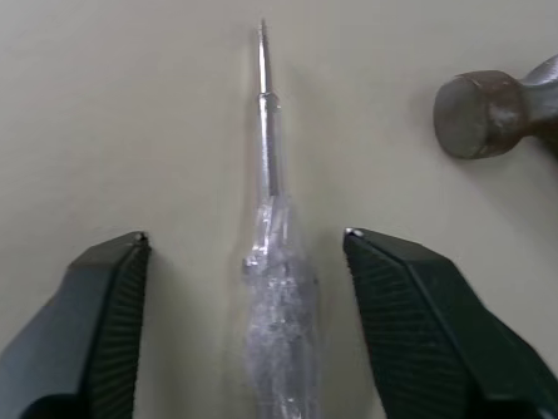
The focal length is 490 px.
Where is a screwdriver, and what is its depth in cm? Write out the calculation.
Position in the image: (275, 325)
Endpoints: (242, 265), (307, 263)
Apparent size = sqrt((307 - 242)**2 + (265 - 263)**2) = 65 px
Actual size ~ 1.3 cm
Depth = focal length * actual size / apparent size = 490 * 1.3 / 65 = 9.8 cm
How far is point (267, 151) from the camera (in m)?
0.109
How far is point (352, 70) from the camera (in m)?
0.124
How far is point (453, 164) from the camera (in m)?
0.118
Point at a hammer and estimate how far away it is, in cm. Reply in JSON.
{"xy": [526, 118], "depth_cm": 10.8}
